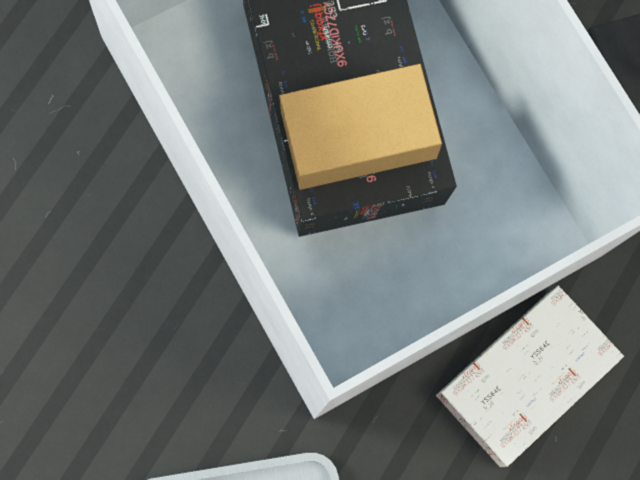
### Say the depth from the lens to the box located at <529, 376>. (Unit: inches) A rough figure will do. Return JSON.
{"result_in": 39}

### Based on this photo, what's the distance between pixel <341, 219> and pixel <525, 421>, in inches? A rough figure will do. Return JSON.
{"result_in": 9}

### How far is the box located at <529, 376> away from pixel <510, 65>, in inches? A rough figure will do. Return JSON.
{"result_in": 11}

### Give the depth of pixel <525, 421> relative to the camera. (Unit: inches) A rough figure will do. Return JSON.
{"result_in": 39}

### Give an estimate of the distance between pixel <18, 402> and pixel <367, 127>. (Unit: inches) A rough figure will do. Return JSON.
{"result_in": 15}

